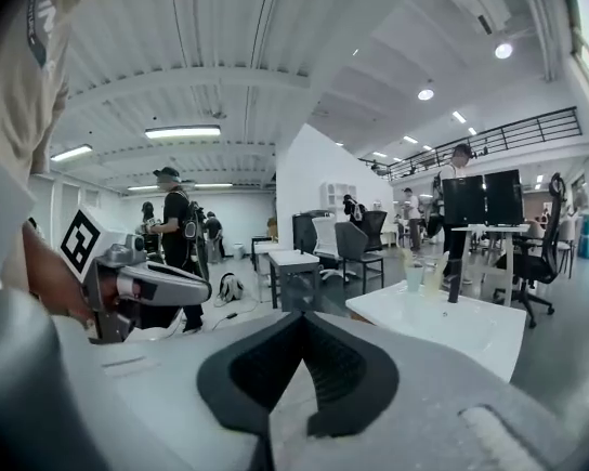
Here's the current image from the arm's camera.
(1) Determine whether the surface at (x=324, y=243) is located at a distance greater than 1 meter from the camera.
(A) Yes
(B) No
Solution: (A) Yes
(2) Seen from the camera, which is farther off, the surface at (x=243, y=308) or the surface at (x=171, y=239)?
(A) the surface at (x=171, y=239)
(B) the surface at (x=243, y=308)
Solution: (B) the surface at (x=243, y=308)
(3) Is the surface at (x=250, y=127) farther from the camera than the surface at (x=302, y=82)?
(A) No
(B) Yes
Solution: (B) Yes
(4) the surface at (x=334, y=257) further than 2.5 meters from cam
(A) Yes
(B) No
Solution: (B) No
